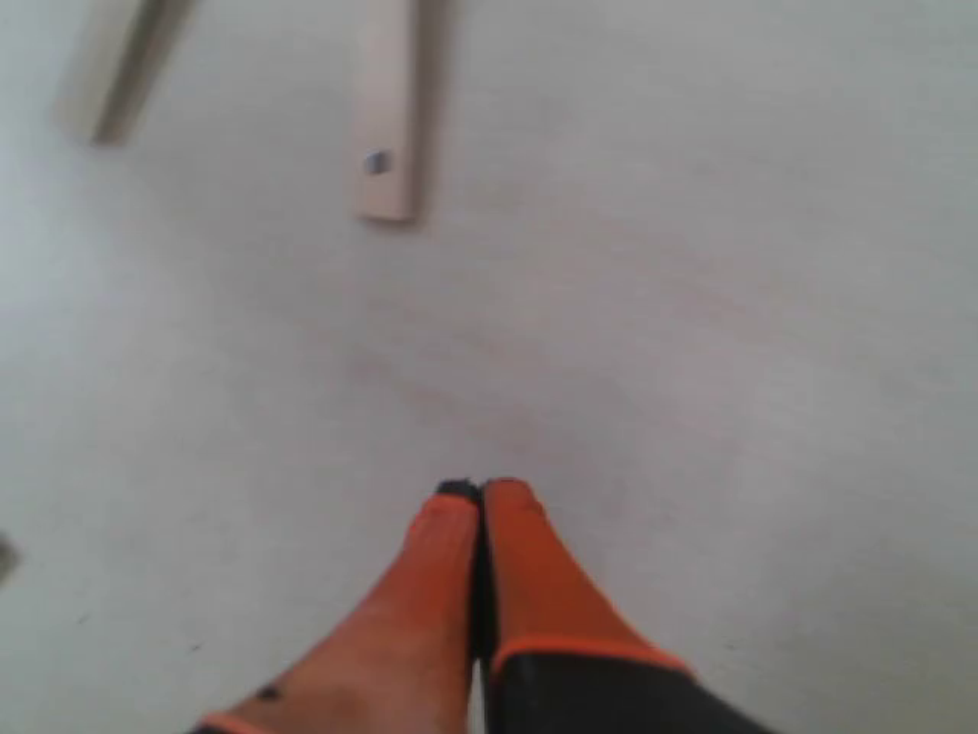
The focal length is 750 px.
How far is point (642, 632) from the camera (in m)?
0.231
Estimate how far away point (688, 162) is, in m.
0.233
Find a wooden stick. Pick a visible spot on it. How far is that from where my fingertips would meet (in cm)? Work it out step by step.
Where the fingertips would meet: pixel (483, 534), depth ≈ 12.0 cm
Wooden stick: pixel (385, 144), depth ≈ 24.5 cm
Forward = object depth − fingertip depth = 24.5 − 12.0 = 12.5 cm
Right of the fingertips ≈ -3.2 cm
Down from the fingertips ≈ -9.4 cm
Distance = √(forward² + right² + down²) = √(12.5² + (-3.2)² + (-9.4)²) = 16.0 cm
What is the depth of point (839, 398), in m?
0.226
